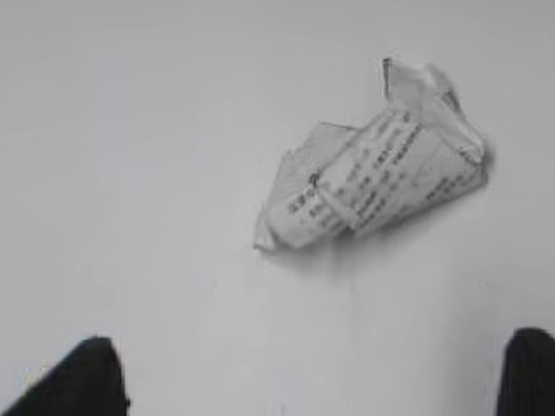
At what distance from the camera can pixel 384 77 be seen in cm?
26.5

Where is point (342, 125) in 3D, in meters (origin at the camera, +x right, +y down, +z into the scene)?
(0.021, -0.026, 0.268)

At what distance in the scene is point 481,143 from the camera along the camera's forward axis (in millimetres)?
249

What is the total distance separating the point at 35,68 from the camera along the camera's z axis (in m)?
0.298

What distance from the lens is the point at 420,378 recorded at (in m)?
0.244

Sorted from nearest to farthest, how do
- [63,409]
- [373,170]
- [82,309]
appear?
1. [63,409]
2. [373,170]
3. [82,309]

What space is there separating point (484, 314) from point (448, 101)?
0.211 ft

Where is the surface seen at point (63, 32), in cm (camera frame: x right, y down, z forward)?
(-7.3, -6.0, 29.9)

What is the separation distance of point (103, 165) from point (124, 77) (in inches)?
1.22

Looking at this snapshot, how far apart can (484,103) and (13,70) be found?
160 millimetres

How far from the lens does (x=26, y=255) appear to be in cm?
28.2

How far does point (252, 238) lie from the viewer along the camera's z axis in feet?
0.871

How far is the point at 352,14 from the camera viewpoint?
277mm

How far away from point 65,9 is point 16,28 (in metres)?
0.018

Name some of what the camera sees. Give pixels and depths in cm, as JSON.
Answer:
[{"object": "paper", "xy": [373, 179], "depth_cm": 23.7}]

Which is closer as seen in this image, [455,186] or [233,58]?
[455,186]

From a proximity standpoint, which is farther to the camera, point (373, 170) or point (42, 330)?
point (42, 330)

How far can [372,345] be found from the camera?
0.249 m
